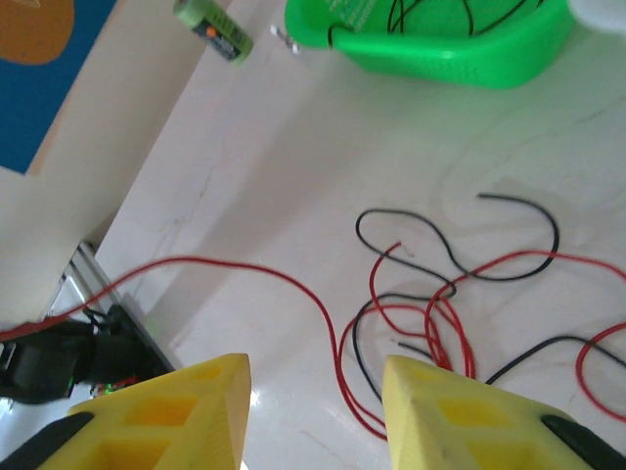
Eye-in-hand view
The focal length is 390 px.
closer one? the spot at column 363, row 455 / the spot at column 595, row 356 the spot at column 595, row 356
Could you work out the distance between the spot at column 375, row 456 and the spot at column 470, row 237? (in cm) 18.5 centimeters
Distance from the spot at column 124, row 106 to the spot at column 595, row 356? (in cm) 72.9 centimeters
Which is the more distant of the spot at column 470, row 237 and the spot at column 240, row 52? the spot at column 240, row 52
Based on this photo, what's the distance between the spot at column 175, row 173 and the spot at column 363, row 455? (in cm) 46.7 centimeters
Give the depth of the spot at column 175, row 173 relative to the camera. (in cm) 58.9 centimeters
